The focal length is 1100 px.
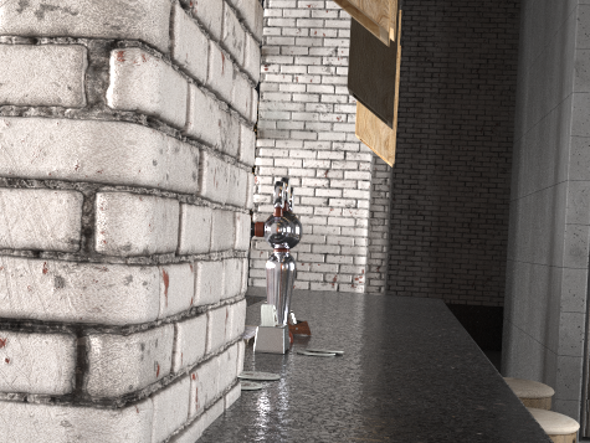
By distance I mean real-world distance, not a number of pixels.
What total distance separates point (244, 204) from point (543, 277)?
7.52 metres

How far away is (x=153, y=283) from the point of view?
1095 mm

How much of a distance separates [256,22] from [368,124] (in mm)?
1896

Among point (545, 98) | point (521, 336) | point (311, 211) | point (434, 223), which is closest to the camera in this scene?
point (311, 211)

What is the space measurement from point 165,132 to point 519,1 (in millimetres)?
14341

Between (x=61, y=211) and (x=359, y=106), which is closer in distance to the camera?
(x=61, y=211)

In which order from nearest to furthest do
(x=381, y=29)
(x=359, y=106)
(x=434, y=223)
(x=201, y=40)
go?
(x=201, y=40) < (x=381, y=29) < (x=359, y=106) < (x=434, y=223)

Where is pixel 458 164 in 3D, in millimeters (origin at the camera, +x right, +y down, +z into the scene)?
(2186, -763, 14899)

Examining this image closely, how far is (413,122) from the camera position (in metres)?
15.0

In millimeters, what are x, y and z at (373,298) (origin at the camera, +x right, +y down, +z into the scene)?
(370, 367, 5263)

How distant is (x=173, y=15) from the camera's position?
1.15 metres

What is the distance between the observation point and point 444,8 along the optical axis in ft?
49.1

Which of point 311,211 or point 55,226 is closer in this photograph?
point 55,226

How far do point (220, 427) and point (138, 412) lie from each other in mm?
436

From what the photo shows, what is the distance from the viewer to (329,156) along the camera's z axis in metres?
8.08

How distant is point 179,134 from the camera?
1.25 meters

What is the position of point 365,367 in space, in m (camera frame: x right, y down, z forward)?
(0.15, 0.31, 2.32)

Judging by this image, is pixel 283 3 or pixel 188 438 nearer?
pixel 188 438

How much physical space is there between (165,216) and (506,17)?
563 inches

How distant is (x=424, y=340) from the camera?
3.08 metres

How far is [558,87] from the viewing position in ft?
28.6

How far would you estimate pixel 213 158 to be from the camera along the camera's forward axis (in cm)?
140

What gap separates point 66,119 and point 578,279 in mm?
7265
